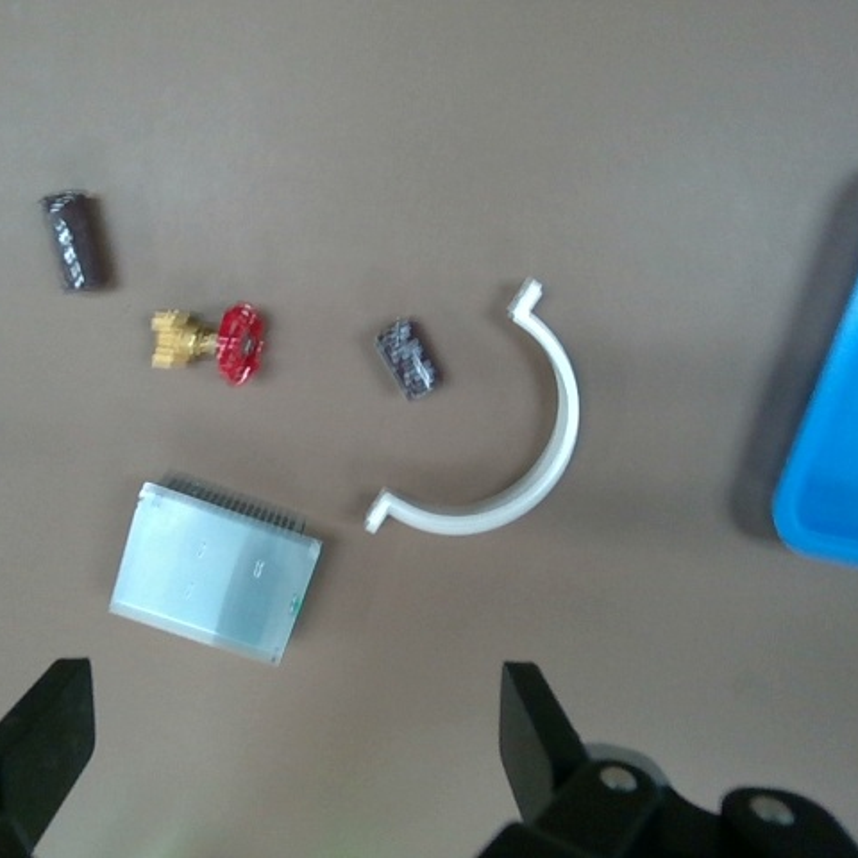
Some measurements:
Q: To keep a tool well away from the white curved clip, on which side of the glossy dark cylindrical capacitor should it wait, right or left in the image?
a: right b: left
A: b: left
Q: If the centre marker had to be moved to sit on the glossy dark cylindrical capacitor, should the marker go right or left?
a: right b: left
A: b: left
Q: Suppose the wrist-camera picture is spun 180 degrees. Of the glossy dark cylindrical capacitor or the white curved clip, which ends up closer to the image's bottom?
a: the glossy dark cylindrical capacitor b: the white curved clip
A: a: the glossy dark cylindrical capacitor
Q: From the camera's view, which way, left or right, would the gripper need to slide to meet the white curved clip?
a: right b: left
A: a: right
